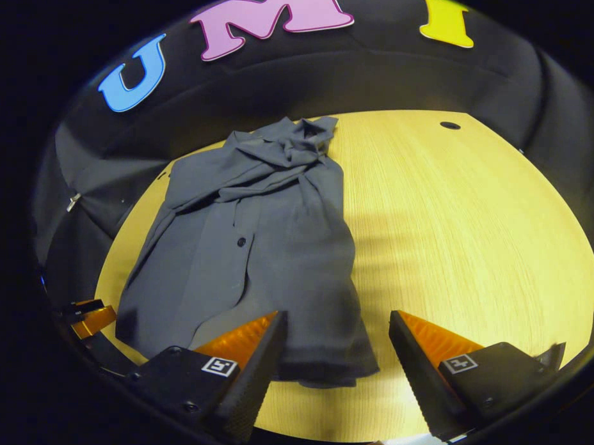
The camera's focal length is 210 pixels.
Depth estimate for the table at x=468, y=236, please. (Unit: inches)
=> 7.0 inches
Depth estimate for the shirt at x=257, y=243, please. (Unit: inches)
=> 10.3 inches
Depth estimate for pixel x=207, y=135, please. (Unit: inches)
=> 23.0 inches
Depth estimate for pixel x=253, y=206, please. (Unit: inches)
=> 12.4 inches
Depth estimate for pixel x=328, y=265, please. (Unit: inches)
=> 8.2 inches
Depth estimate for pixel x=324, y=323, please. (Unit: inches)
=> 6.5 inches
